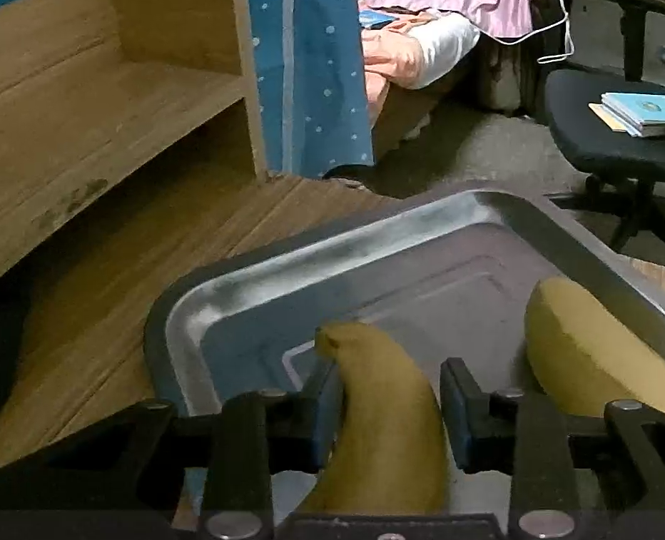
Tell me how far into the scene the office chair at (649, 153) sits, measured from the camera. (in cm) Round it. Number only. 89
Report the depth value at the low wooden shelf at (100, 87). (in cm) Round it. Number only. 28
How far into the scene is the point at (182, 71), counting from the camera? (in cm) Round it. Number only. 29
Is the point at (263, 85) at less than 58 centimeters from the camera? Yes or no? Yes
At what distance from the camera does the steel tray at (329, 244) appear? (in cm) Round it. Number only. 25
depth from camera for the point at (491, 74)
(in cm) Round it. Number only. 187
